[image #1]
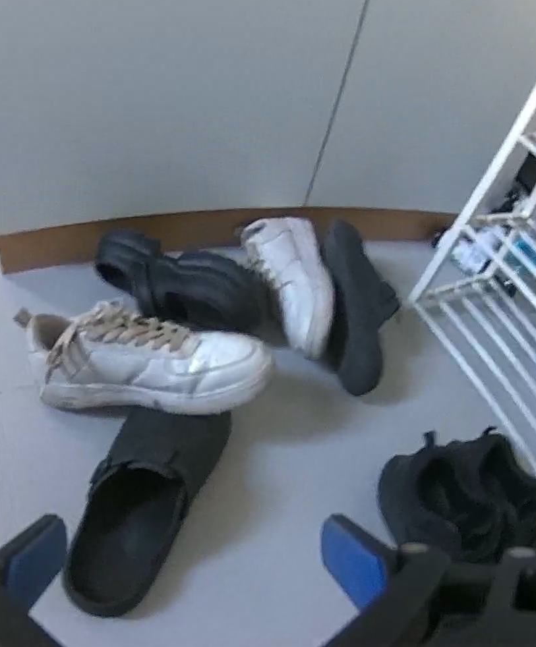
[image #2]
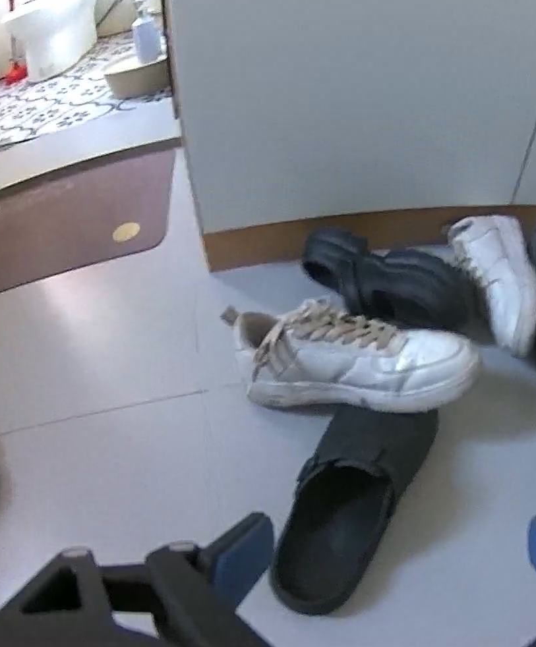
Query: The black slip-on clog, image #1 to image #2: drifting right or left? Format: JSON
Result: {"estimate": "right"}
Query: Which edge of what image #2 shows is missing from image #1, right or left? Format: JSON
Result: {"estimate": "left"}
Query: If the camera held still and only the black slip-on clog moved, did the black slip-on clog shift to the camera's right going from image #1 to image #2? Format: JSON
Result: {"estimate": "yes"}
